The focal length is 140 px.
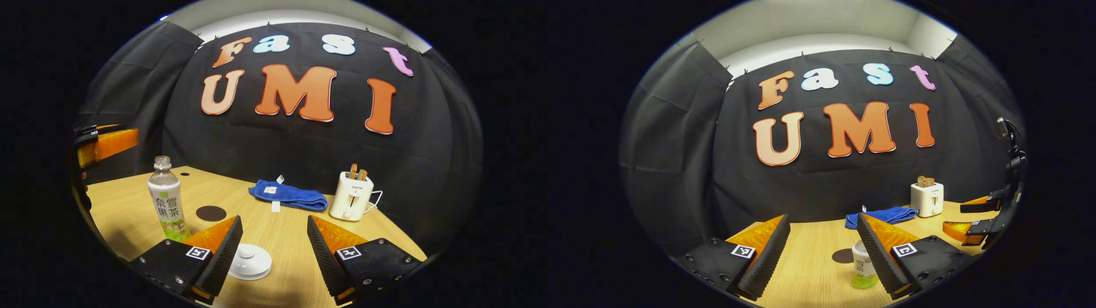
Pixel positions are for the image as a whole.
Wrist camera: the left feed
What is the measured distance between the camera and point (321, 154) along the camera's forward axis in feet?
1.943

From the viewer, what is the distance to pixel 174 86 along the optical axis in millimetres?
791

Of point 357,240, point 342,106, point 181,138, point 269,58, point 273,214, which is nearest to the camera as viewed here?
point 357,240

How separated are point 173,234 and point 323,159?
60.5cm

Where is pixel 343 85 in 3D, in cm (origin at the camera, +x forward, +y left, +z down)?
(50.9, -31.6, -36.2)

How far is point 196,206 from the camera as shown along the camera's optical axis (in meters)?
0.374

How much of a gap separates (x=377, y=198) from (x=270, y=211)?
0.521 meters

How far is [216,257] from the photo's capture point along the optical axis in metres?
0.063

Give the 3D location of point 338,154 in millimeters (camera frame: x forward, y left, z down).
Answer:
(569, -282, 3)

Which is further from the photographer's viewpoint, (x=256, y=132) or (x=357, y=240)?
(x=256, y=132)

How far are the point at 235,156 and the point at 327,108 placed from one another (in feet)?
1.718

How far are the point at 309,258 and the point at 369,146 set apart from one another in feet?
1.783

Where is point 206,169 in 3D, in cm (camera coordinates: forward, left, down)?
(76.2, 40.4, 10.7)

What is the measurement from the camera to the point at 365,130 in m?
0.508

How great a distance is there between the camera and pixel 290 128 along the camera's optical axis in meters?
0.616

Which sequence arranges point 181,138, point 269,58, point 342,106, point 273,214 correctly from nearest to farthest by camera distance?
point 273,214 < point 342,106 < point 269,58 < point 181,138

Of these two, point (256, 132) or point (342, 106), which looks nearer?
point (342, 106)

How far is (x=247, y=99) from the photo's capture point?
65.4 cm

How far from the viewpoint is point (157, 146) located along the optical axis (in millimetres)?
759

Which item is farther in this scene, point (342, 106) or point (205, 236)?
point (342, 106)

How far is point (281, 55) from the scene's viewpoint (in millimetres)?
592

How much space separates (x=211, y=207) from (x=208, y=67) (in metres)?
1.010

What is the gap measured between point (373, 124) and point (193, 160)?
3.332 feet
